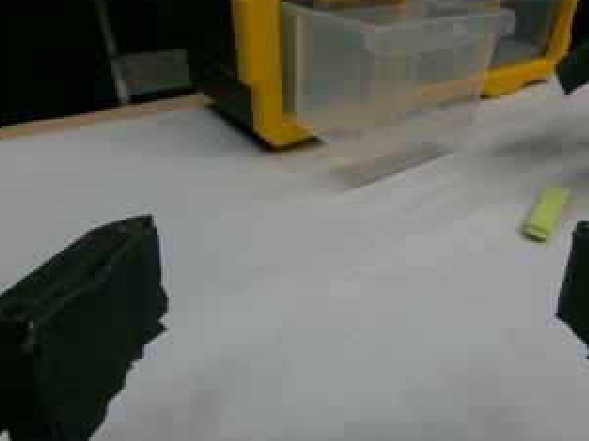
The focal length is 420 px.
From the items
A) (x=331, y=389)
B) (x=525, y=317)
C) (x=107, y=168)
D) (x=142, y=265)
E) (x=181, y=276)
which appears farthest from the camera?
(x=107, y=168)

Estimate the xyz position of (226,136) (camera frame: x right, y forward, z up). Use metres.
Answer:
(-0.056, 0.356, 0.070)

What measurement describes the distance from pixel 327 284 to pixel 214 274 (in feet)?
0.185

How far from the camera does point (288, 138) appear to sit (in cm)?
32.1

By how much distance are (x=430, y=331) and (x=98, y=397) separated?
0.143 m

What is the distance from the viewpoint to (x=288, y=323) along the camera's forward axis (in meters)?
0.186

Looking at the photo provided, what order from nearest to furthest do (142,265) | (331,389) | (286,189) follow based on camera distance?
(142,265), (331,389), (286,189)

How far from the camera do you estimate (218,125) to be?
14.86 inches

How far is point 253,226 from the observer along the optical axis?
24.8cm

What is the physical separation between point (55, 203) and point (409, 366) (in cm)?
23.4

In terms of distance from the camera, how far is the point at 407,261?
0.219 metres

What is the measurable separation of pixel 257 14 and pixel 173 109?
0.177 meters

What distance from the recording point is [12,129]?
0.394 metres

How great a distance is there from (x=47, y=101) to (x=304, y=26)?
1.477 m

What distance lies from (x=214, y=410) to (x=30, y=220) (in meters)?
0.178

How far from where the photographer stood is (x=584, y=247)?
0.264 ft

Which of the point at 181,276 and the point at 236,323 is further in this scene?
the point at 181,276

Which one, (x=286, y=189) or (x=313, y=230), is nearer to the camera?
(x=313, y=230)

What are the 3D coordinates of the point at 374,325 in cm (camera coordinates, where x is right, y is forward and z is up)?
(3.5, 18.3, -4.6)

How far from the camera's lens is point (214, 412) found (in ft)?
0.501

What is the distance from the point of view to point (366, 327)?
0.600 ft

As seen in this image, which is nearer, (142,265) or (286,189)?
(142,265)

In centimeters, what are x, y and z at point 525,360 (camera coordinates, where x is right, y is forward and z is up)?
(9.4, 16.5, -5.7)
